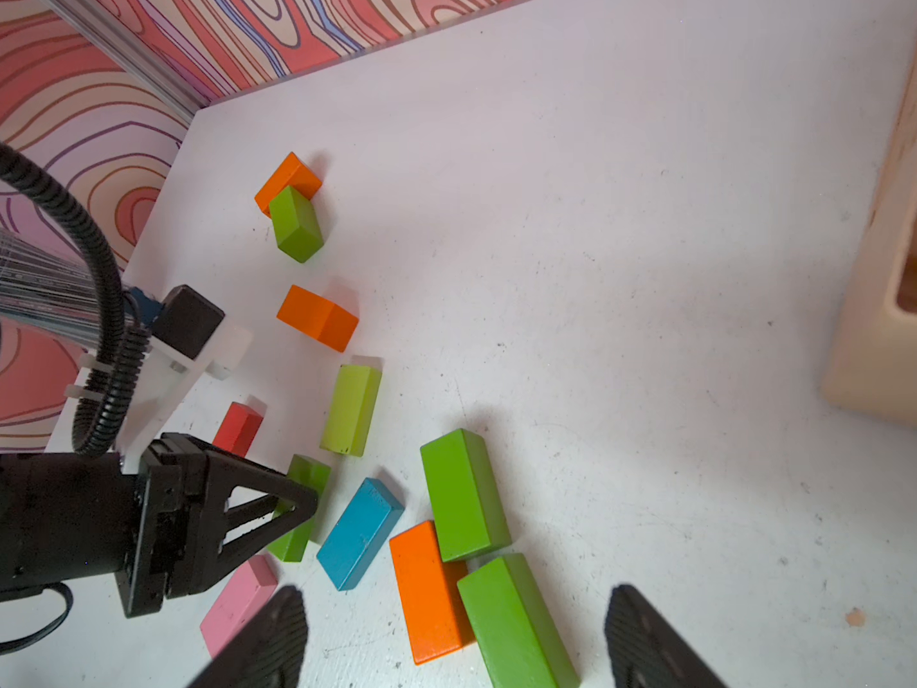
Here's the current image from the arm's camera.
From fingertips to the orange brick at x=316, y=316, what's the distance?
~27.7 cm
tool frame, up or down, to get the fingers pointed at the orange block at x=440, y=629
down
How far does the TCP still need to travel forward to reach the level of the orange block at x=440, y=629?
~7.5 cm
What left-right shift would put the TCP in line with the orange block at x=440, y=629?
left 1.1 cm
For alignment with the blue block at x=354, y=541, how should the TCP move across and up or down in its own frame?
left 6.9 cm; down 13.0 cm
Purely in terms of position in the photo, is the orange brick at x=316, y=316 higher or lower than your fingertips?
higher
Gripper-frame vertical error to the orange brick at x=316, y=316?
down 3.2 cm
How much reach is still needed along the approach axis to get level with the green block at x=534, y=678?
~5.0 cm
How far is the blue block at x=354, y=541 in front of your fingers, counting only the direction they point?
~13.6 cm
